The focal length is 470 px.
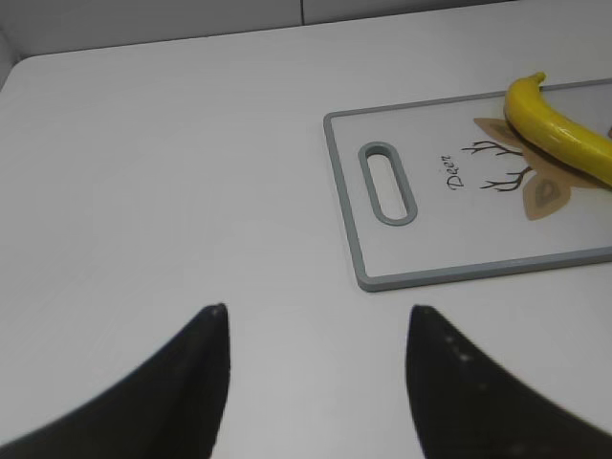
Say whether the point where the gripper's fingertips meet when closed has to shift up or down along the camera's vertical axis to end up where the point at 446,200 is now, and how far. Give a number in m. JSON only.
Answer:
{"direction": "up", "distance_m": 0.046}

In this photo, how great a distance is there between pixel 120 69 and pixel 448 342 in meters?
0.616

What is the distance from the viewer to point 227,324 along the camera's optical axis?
11.6 centimetres

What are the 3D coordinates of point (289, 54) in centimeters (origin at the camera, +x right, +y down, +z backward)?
(-2.5, -20.9, -61.0)

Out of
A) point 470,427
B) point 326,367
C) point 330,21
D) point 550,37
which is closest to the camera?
point 470,427

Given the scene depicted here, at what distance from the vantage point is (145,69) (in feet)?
1.980

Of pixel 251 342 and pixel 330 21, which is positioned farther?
pixel 330 21

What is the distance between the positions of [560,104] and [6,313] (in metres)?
0.567

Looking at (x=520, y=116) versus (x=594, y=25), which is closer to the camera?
(x=520, y=116)

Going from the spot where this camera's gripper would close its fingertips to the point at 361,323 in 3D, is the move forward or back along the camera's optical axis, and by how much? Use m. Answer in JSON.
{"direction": "forward", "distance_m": 0.245}

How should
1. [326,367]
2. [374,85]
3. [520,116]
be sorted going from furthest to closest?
[374,85]
[520,116]
[326,367]

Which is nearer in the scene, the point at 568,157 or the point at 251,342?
the point at 251,342

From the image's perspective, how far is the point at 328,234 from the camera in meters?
0.420

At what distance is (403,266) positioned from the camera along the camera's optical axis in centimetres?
38.8

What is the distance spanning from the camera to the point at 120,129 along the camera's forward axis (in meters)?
0.529

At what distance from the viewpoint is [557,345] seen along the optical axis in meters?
0.347

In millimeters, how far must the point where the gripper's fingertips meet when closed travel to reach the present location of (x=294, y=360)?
241

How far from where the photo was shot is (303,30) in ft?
2.117

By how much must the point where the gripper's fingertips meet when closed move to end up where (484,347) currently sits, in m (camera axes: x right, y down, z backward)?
(0.127, 0.065, -0.228)

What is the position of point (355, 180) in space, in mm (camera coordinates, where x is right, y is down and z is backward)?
(45, -34, -452)

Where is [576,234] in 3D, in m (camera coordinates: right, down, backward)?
(0.226, 0.017, -0.400)

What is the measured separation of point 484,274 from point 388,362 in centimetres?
11.1

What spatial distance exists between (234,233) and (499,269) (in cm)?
22.8

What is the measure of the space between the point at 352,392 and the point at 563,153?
0.959 ft

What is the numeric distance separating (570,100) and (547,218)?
0.176 m

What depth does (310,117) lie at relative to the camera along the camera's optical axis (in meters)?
0.526

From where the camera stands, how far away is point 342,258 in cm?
40.4
